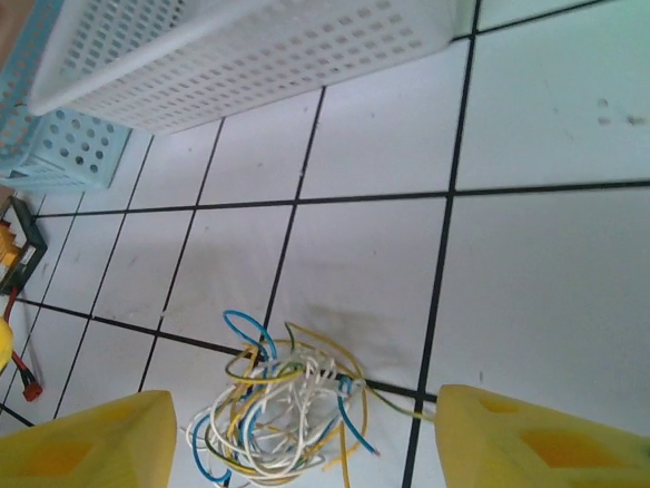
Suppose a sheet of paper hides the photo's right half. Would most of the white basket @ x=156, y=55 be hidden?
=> no
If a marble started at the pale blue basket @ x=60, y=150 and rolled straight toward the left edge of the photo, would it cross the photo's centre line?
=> no
